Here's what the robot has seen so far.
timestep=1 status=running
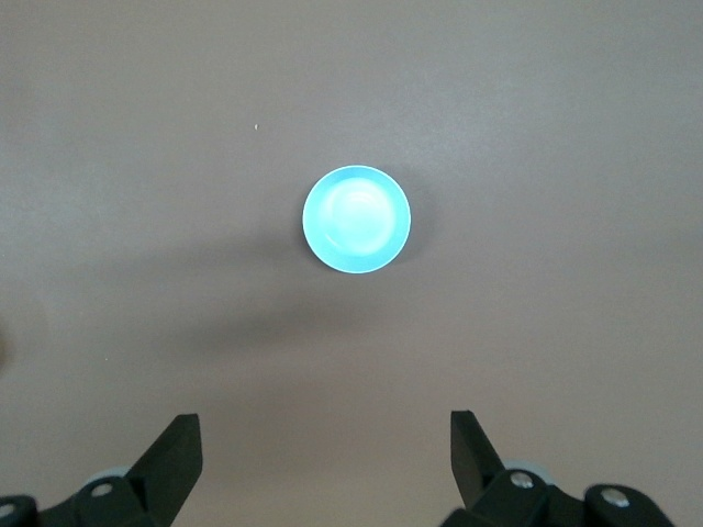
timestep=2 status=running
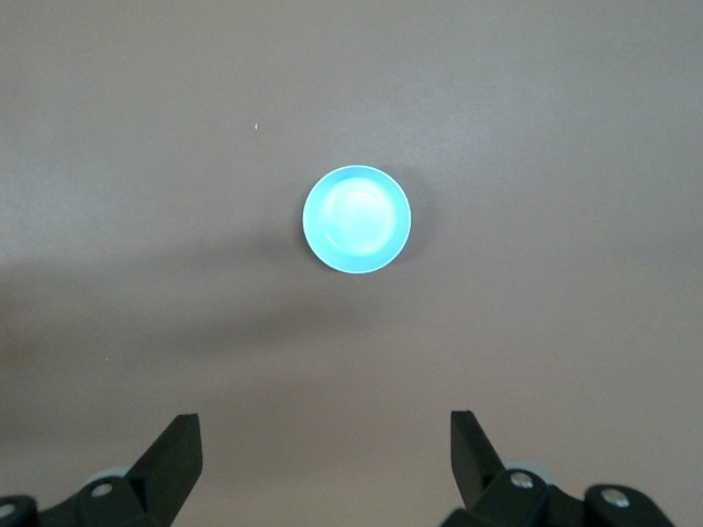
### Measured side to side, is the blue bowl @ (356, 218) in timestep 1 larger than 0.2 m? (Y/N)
N

